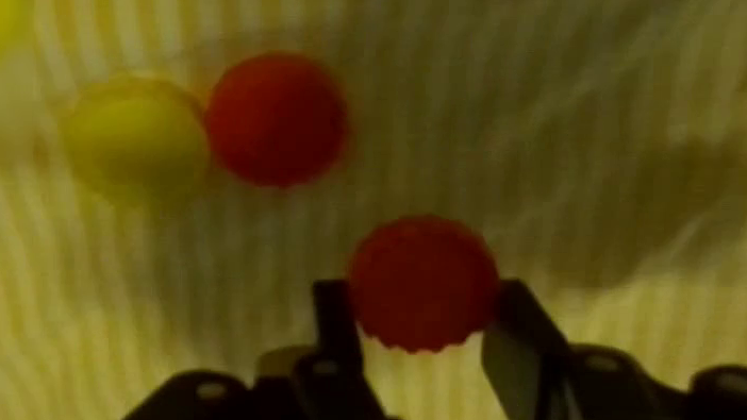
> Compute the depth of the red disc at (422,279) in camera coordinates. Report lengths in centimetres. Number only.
15.8
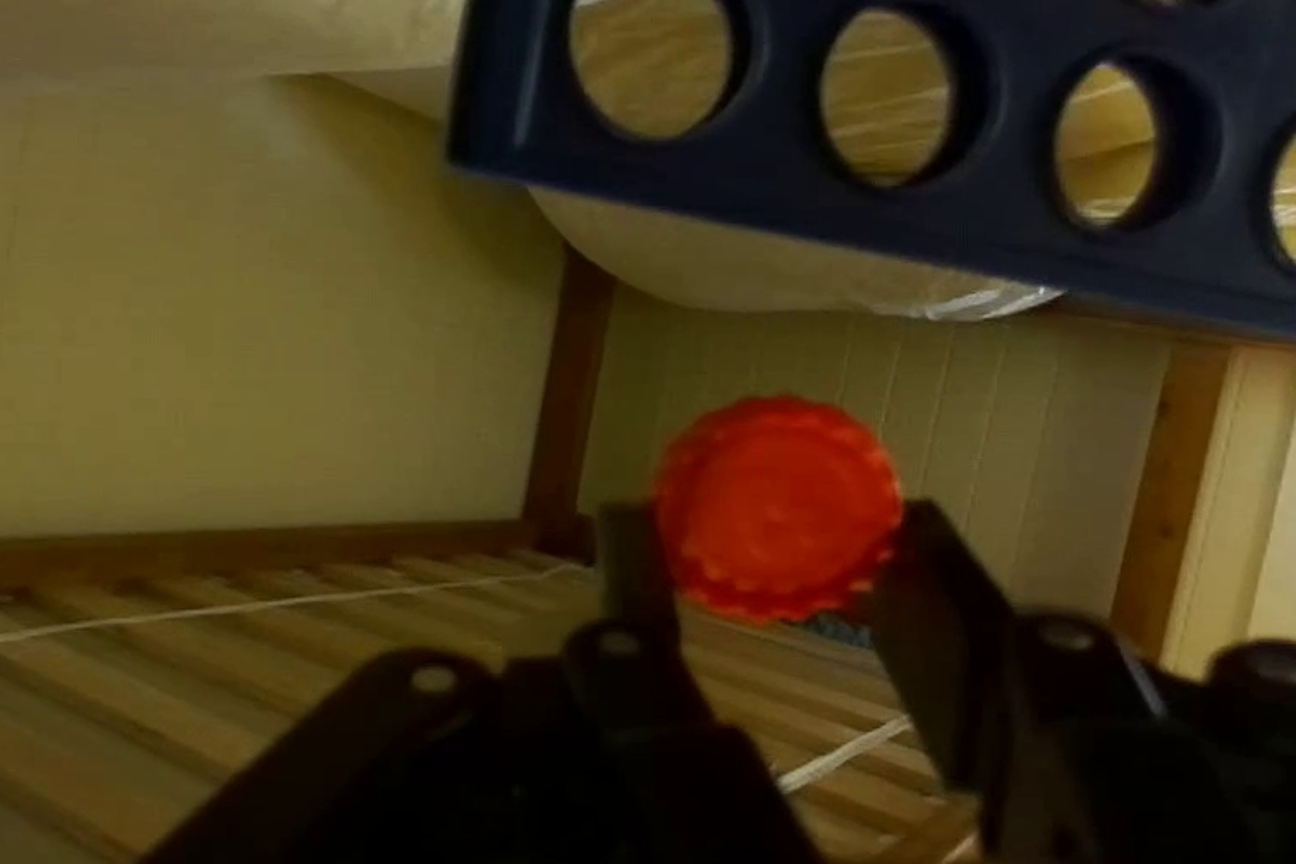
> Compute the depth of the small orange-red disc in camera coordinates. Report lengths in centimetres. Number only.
15.7
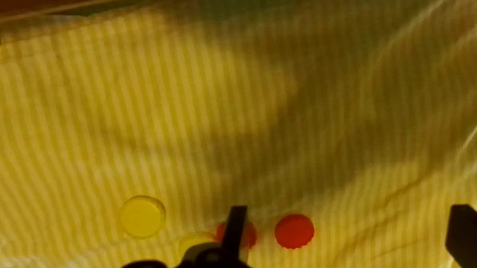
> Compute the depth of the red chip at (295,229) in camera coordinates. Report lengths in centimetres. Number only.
29.4
